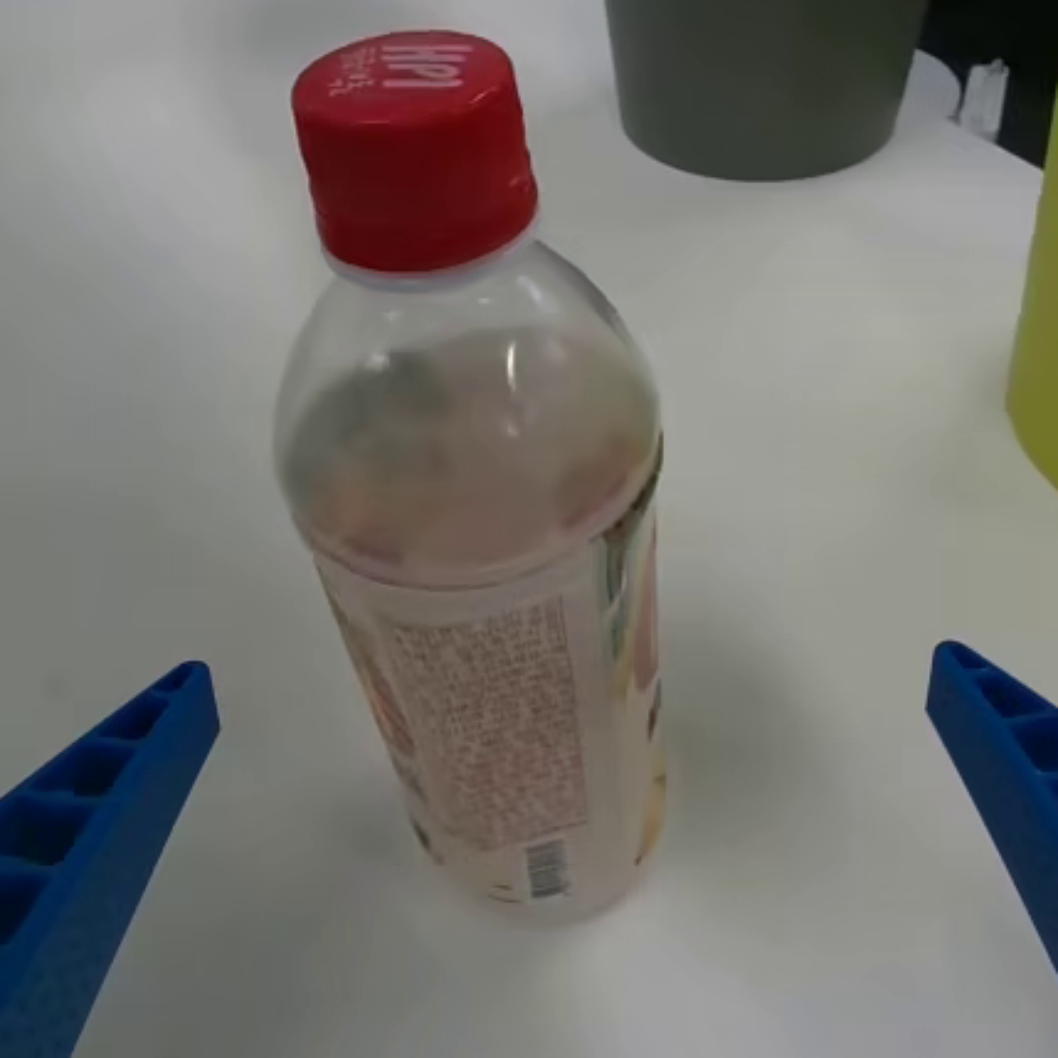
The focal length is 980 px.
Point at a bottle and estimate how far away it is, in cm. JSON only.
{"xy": [484, 504], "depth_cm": 14.5}
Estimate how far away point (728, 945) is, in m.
0.240
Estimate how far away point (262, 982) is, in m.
0.237
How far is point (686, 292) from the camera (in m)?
0.445
